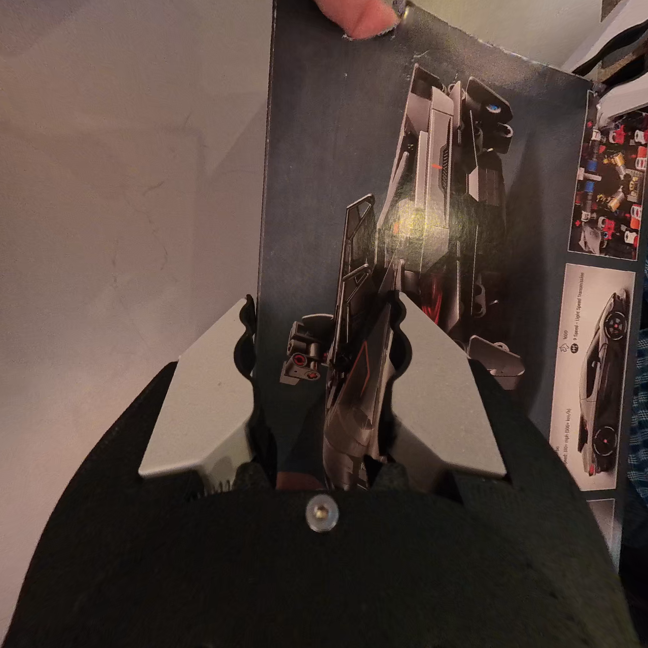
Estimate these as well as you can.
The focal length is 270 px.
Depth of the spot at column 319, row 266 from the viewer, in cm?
The spot at column 319, row 266 sits 13.5 centimetres from the camera.

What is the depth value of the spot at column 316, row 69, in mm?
The estimated depth of the spot at column 316, row 69 from the camera is 132 millimetres.

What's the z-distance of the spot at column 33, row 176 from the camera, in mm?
The range from the camera to the spot at column 33, row 176 is 164 millimetres.

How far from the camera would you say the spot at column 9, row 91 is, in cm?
The spot at column 9, row 91 lies at roughly 16.0 centimetres from the camera.

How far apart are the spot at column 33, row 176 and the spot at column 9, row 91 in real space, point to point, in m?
The spot at column 33, row 176 and the spot at column 9, row 91 sit about 0.049 metres from each other.

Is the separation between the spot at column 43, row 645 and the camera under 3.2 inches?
Yes.

